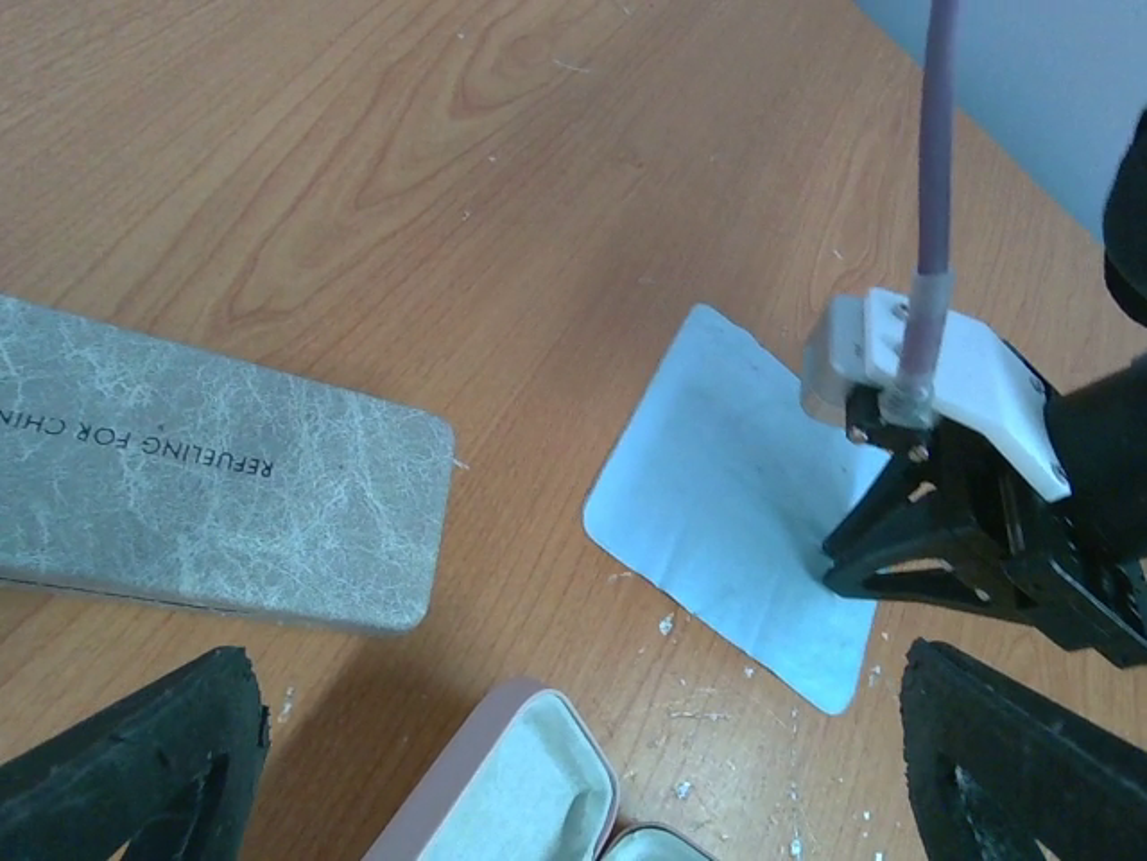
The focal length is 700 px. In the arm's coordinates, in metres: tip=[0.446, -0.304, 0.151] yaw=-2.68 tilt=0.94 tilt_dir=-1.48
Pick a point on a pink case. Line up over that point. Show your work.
Pink case: pixel (436, 797)
Going straight down, the gripper lands at: (375, 721)
Offset right in the image ≈ 0.009 m
Offset up in the image ≈ -0.019 m
Image right, in the arm's axes = (cos(yaw), sin(yaw)) = (cos(-2.68), sin(-2.68)) = (-0.895, -0.445)
Image up, in the arm's axes = (-sin(yaw), cos(yaw)) = (0.445, -0.895)
Move = offset right * image right + offset up * image up = 0.009 * (-0.895, -0.445) + (-0.019) * (0.445, -0.895) = (-0.017, 0.013) m
Goal = tip + move = (0.446, -0.304) + (-0.017, 0.013) = (0.429, -0.291) m
Length of the move = sqrt((-0.017)^2 + 0.013^2) = 0.021 m
Lined up before the move (within 0.02 m)? 0.021 >= 0.02, so no
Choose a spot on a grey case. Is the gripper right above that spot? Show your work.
Grey case: pixel (172, 474)
Going straight down, the gripper lands at: (375, 721)
Offset right in the image ≈ -0.065 m
Offset up in the image ≈ 0.054 m
Image right, in the arm's axes = (cos(yaw), sin(yaw)) = (cos(-2.68), sin(-2.68)) = (-0.895, -0.445)
Image up, in the arm's axes = (-sin(yaw), cos(yaw)) = (0.445, -0.895)
Move = offset right * image right + offset up * image up = -0.065 * (-0.895, -0.445) + 0.054 * (0.445, -0.895) = (0.082, -0.019) m
Goal = tip + move = (0.446, -0.304) + (0.082, -0.019) = (0.528, -0.323) m
Length of the move = sqrt(0.082^2 + (-0.019)^2) = 0.084 m
Lined up (within 0.02 m)? 0.084 >= 0.02, so no
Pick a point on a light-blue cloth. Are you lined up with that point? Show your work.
Light-blue cloth: pixel (719, 497)
Going straight down, the gripper lands at: (375, 721)
Offset right in the image ≈ 0.134 m
Offset up in the image ≈ 0.089 m
Image right, in the arm's axes = (cos(yaw), sin(yaw)) = (cos(-2.68), sin(-2.68)) = (-0.895, -0.445)
Image up, in the arm's axes = (-sin(yaw), cos(yaw)) = (0.445, -0.895)
Move = offset right * image right + offset up * image up = 0.134 * (-0.895, -0.445) + 0.089 * (0.445, -0.895) = (-0.080, -0.139) m
Goal = tip + move = (0.446, -0.304) + (-0.080, -0.139) = (0.366, -0.443) m
Length of the move = sqrt((-0.080)^2 + (-0.139)^2) = 0.160 m
Lined up (within 0.02 m)? 0.160 >= 0.02, so no
